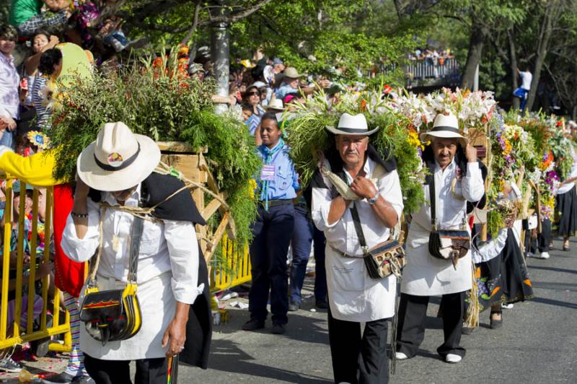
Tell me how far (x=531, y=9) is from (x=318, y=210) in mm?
27237

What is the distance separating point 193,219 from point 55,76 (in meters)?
3.93

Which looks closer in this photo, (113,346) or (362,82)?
(113,346)

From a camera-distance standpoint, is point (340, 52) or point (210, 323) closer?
point (210, 323)

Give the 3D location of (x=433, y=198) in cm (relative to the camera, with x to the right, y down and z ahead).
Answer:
(130, 5, 714)

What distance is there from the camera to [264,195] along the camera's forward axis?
8234 mm

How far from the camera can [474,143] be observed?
26.0 ft

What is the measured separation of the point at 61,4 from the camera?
8.97 meters

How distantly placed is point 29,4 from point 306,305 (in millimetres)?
4748

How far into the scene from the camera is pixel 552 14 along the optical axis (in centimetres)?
2936

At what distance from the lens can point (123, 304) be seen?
4059 millimetres

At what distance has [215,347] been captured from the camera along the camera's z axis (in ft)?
24.6

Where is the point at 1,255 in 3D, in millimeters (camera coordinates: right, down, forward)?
(-2279, 500, 6344)

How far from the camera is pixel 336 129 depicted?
564cm

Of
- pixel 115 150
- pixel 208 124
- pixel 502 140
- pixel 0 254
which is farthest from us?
pixel 502 140

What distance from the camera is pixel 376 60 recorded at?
15.0 m

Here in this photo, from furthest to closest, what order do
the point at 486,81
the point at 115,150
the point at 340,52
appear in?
the point at 486,81
the point at 340,52
the point at 115,150

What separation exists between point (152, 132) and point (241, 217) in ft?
3.33

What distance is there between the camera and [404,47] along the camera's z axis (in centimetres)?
1549

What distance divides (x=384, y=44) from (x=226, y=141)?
963 centimetres

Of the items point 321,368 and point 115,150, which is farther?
point 321,368

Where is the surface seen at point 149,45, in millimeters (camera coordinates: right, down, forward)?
(-1751, -1851, 10094)

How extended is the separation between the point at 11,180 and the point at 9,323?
44.6 inches
